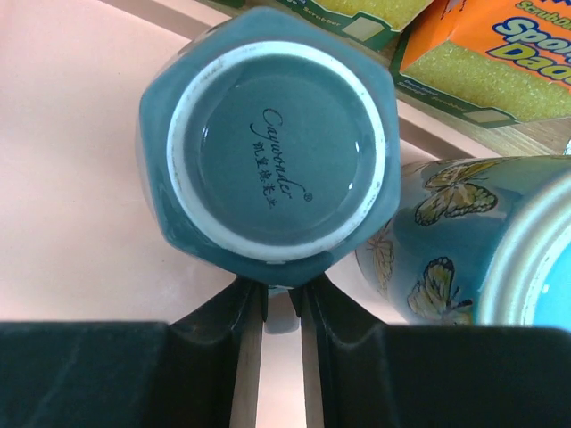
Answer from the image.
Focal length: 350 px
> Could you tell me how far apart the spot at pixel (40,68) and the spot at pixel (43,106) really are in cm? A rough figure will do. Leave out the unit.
2
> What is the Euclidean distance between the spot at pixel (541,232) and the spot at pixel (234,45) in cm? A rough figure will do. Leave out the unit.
9
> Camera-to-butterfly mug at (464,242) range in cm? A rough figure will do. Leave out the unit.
10
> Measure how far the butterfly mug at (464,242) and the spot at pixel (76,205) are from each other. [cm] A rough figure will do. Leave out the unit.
18
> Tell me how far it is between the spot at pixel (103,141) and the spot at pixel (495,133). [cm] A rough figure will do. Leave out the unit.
22
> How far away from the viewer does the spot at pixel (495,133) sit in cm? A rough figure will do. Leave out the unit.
20
